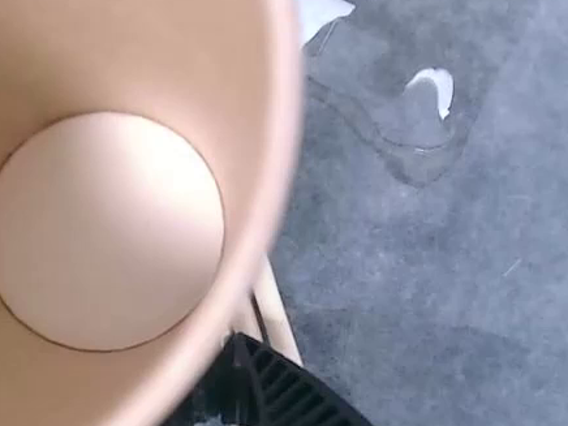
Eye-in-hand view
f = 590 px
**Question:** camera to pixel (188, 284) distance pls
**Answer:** Close to 134 millimeters.

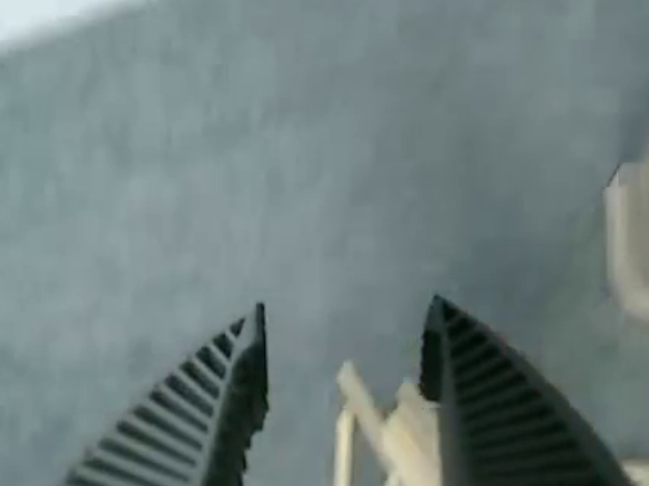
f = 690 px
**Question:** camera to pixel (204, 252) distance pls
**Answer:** Close to 350 millimeters.

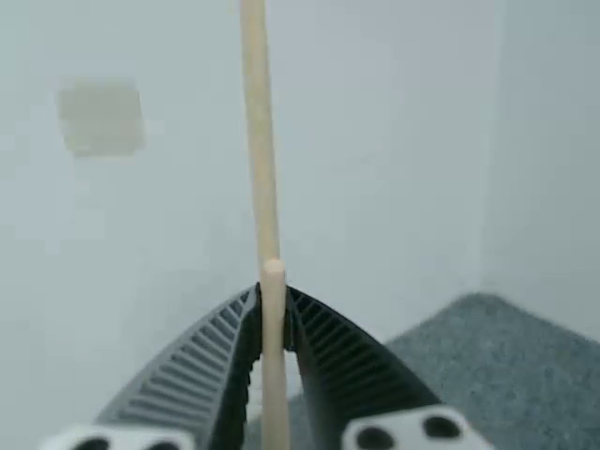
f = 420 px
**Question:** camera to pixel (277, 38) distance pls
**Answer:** Close to 416 millimeters.

